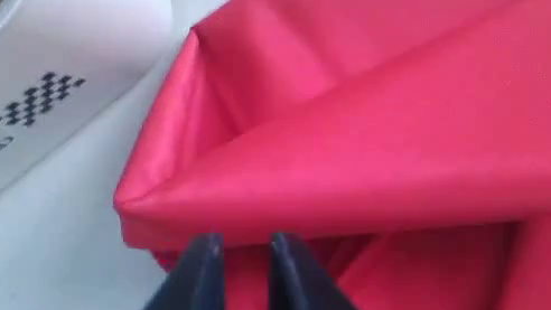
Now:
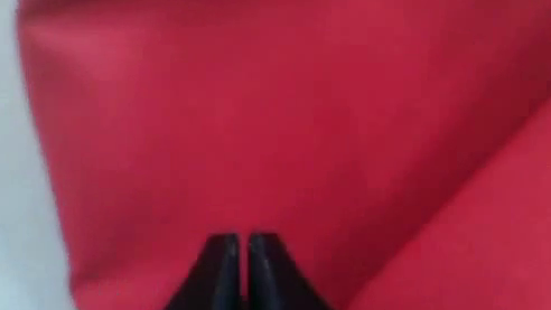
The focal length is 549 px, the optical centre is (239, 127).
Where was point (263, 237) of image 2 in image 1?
on the gripper
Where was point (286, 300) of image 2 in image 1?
on the gripper
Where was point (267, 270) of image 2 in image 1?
on the gripper
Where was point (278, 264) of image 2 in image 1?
on the gripper
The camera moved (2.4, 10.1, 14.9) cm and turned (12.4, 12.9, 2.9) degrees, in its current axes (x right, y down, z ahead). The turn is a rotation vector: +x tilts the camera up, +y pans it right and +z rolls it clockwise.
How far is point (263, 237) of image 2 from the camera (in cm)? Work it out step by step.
In image 1: it moves with the camera, so can't triangulate
Depth by eye ~ 11.4 cm
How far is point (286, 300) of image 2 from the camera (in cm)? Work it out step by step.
In image 1: it moves with the camera, so can't triangulate
Depth by eye ~ 8.8 cm
